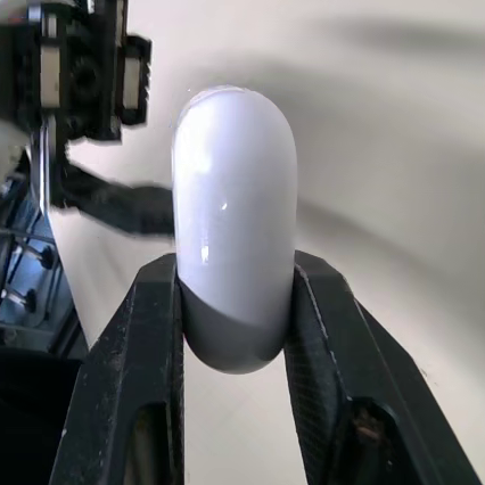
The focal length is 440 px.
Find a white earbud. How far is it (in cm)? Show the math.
Pixel: (233, 153)
Edges: (235, 88), (235, 372)
Span in the image = 372 - 88 = 284 px
Actual span ≈ 5.0 cm
Distance from the camera = focal length · actual span / span in the image = 440 · 5.0 / 284 = 7.7 cm
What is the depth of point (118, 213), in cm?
16.4
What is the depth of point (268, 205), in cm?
7.2
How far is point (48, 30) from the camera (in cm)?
15.5
